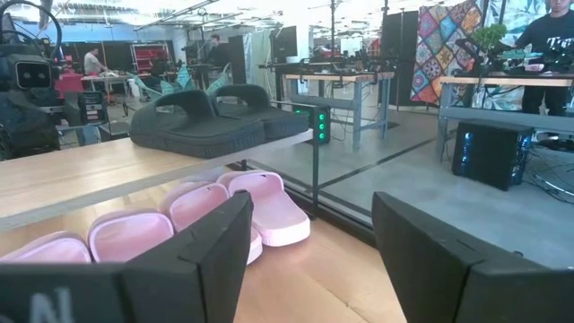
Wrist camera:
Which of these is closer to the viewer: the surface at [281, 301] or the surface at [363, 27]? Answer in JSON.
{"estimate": "surface at [281, 301]"}
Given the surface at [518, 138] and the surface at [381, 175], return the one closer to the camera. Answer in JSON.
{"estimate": "surface at [518, 138]"}
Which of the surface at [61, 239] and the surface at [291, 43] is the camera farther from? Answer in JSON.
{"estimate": "surface at [291, 43]"}
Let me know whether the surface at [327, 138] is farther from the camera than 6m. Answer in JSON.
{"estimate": false}
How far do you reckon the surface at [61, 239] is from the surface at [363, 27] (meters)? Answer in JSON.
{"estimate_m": 4.51}
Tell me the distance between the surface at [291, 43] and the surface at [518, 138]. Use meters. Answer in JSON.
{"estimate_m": 2.95}
